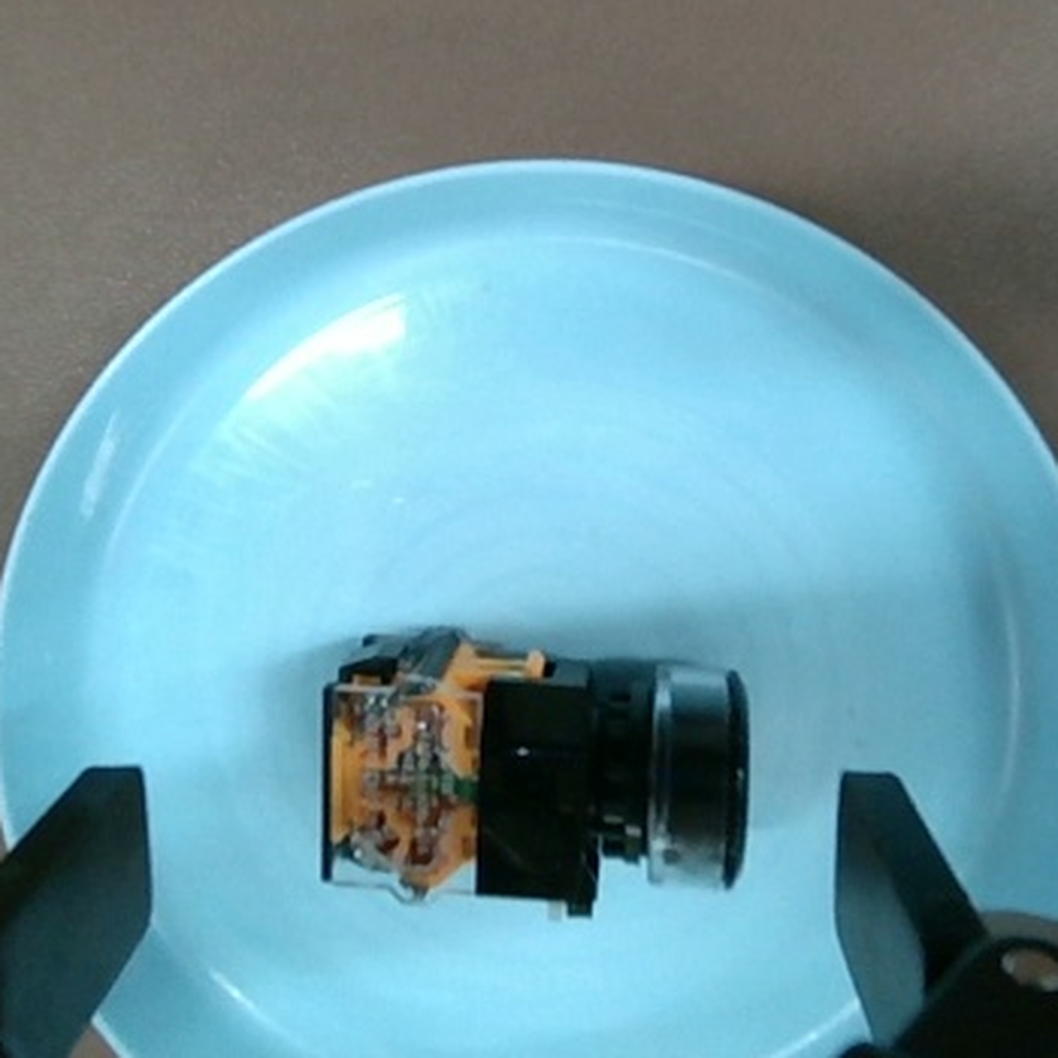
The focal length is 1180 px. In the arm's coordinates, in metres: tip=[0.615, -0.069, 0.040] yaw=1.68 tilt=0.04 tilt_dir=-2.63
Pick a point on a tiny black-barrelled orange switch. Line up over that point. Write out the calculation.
Tiny black-barrelled orange switch: at (530, 769)
Where the gripper would land: (500, 792)
Offset right in the image ≈ 0.004 m
Offset up in the image ≈ 0.004 m
Image right, in the arm's axes = (cos(yaw), sin(yaw)) = (cos(1.68), sin(1.68)) = (-0.109, 0.994)
Image up, in the arm's axes = (-sin(yaw), cos(yaw)) = (-0.994, -0.109)
Move = offset right · image right + offset up · image up = 0.004 · (-0.109, 0.994) + 0.004 · (-0.994, -0.109) = (-0.004, 0.004) m
Goal = tip + move = (0.615, -0.069) + (-0.004, 0.004) = (0.611, -0.065) m
Length of the move = √((-0.004)² + 0.004²) = 0.006 m
Already lined up (within 0.02 m)? 0.006 < 0.02, so yes
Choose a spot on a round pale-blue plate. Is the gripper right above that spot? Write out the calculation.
Round pale-blue plate: at (497, 355)
Where the gripper would land: (500, 792)
Offset right in the image ≈ -0.001 m
Offset up in the image ≈ 0.066 m
Image right, in the arm's axes = (cos(yaw), sin(yaw)) = (cos(1.68), sin(1.68)) = (-0.109, 0.994)
Image up, in the arm's axes = (-sin(yaw), cos(yaw)) = (-0.994, -0.109)
Move = offset right · image right + offset up · image up = -0.001 · (-0.109, 0.994) + 0.066 · (-0.994, -0.109) = (-0.065, -0.008) m
Goal = tip + move = (0.615, -0.069) + (-0.065, -0.008) = (0.550, -0.077) m
Length of the move = √((-0.065)² + (-0.008)²) = 0.065 m
Lined up (within 0.02 m)? 0.065 ≥ 0.02, so no
